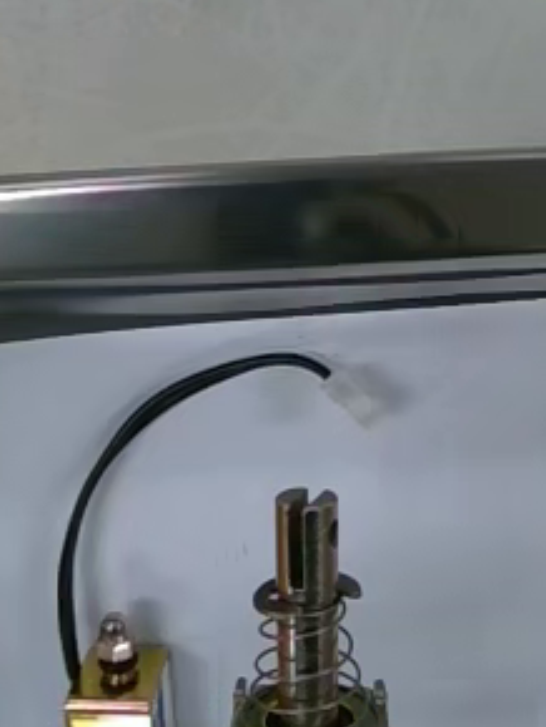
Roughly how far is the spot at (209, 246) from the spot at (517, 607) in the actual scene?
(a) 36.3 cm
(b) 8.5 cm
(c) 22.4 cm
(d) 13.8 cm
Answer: b
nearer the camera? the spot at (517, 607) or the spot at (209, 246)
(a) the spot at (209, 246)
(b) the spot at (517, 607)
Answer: a
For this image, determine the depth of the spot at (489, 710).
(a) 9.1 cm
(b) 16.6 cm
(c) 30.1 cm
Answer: b
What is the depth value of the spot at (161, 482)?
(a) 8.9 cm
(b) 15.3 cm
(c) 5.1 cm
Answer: b
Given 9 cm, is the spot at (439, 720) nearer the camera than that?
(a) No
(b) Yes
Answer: a
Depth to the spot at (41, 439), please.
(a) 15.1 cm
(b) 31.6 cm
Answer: a
